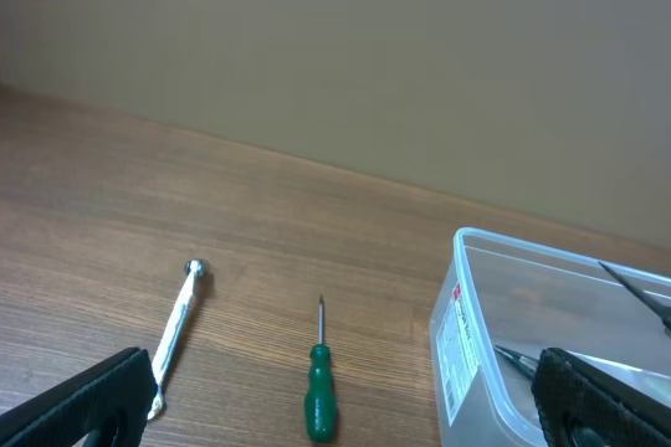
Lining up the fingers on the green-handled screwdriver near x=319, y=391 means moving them 1.8 centimetres to the left and 14.4 centimetres down.
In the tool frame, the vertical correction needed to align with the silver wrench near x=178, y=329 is 12.3 centimetres down.
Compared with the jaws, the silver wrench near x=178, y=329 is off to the left.
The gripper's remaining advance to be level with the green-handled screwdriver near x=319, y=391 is 11.9 centimetres.
